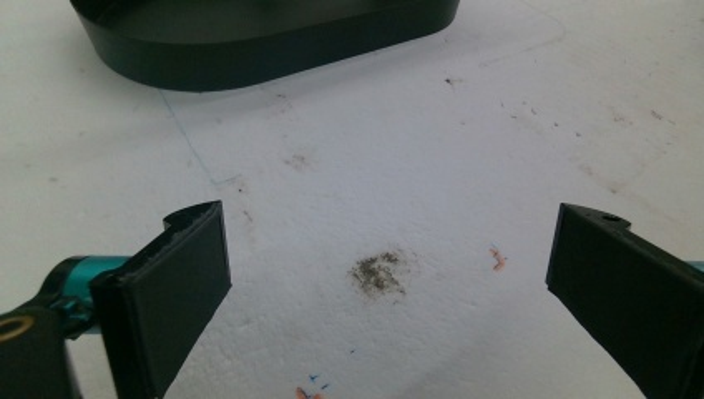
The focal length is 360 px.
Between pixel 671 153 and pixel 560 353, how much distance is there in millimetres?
171

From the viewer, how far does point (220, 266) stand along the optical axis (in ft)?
0.297

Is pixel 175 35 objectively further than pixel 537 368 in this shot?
Yes

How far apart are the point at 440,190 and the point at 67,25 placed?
27.7cm

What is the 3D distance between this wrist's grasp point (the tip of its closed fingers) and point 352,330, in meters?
0.051

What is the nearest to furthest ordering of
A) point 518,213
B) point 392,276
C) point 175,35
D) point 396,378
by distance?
point 396,378, point 392,276, point 518,213, point 175,35

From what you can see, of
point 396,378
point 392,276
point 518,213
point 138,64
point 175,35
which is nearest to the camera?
point 396,378

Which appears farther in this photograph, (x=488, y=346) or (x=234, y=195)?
(x=234, y=195)

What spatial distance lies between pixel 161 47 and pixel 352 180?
0.126 meters

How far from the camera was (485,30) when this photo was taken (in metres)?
0.305

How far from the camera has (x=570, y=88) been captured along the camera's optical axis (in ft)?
0.856

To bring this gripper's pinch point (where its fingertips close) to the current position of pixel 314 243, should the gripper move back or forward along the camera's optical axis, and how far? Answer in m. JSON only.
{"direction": "forward", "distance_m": 0.048}

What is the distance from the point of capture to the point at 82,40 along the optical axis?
0.785 ft

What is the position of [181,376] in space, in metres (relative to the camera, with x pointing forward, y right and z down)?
(0.124, -0.059, 0.061)

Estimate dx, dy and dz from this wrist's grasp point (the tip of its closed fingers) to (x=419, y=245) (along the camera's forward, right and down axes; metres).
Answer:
(0.053, 0.021, 0.014)

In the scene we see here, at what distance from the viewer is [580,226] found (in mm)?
86

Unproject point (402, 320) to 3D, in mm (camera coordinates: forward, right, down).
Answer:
(144, 20, 48)

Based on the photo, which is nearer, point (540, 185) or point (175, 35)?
point (540, 185)

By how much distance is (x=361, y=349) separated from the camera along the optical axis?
0.444 feet

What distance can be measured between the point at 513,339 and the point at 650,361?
8.1cm

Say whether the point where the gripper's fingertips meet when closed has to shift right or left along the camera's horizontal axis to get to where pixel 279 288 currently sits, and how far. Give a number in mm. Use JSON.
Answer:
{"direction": "left", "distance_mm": 39}

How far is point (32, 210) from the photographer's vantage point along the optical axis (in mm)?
158

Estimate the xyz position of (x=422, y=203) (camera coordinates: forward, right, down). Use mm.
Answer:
(181, 35, 2)

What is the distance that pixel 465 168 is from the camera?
200 millimetres

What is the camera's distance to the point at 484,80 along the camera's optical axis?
25.6 cm

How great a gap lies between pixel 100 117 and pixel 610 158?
11.66 inches

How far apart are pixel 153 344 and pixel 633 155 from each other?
26.7 cm
